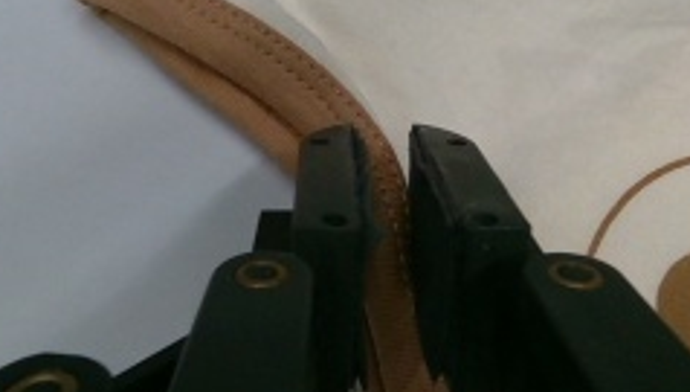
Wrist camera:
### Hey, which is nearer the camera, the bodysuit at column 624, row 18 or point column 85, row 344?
Point column 85, row 344

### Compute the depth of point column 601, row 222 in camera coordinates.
4.9 inches

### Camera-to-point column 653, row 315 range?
2.6 inches

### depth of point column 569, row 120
4.7 inches

